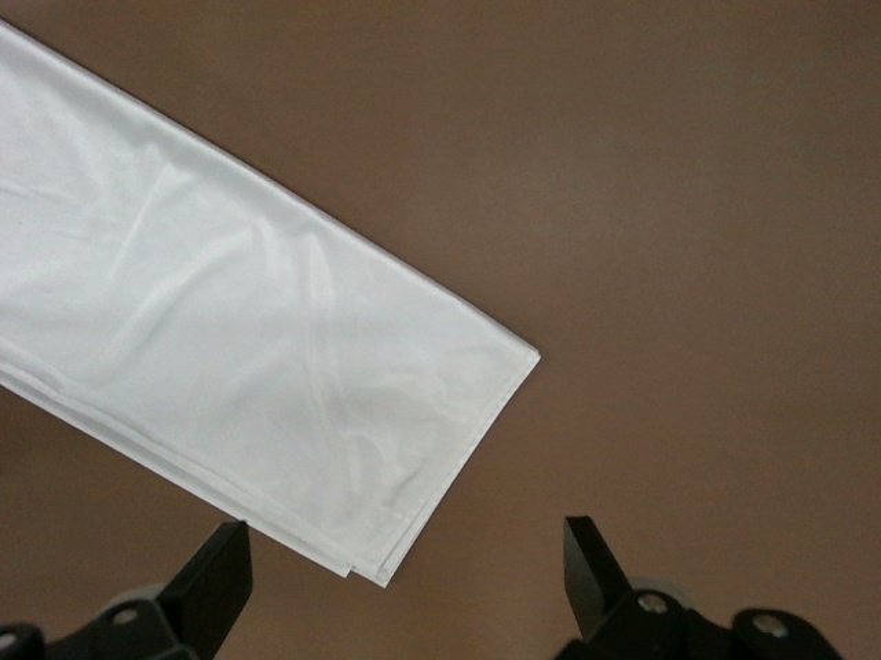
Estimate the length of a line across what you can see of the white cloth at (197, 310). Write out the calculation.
True size ≈ 35.5 cm
Opposite edges: (116, 448), (273, 183)
Apparent size = √((273 - 116)² + (448 - 183)²) = 308 px
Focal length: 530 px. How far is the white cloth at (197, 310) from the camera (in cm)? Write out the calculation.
Distance = focal length × true size / apparent size = 530 × 35.5 / 308 = 61.1 cm
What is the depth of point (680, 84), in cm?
54.9
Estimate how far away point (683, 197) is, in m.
0.56
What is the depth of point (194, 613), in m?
0.12
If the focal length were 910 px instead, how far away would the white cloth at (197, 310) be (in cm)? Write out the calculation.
Distance = focal length × true size / apparent size = 910 × 35.5 / 308 = 104.9 cm
